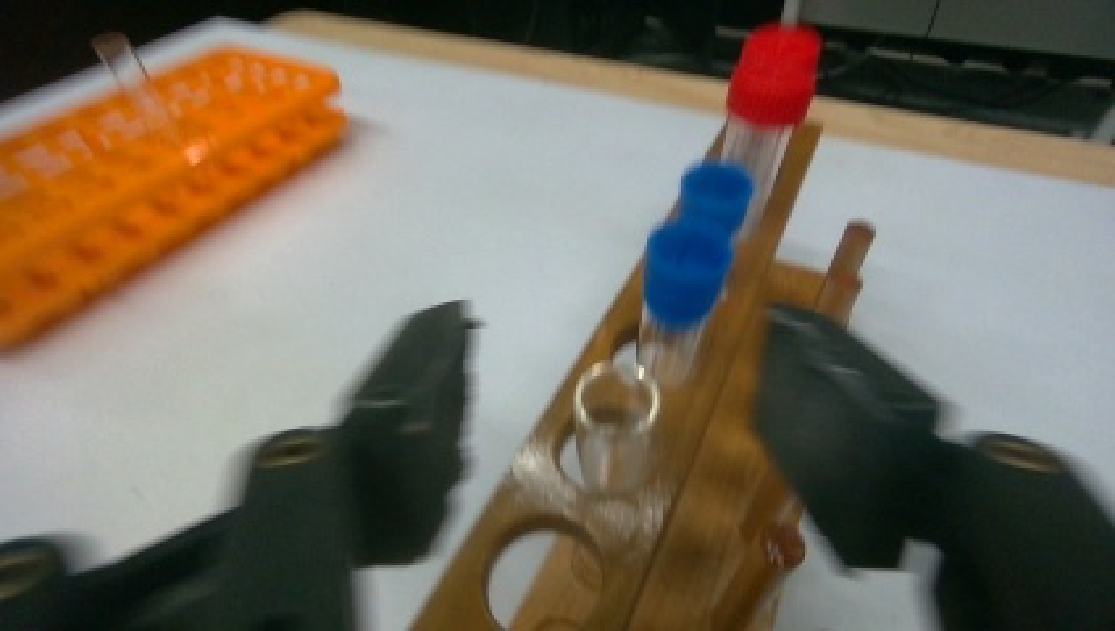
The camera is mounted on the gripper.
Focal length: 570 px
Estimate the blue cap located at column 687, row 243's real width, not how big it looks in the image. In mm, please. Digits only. 15
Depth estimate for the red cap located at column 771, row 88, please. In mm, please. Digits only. 139
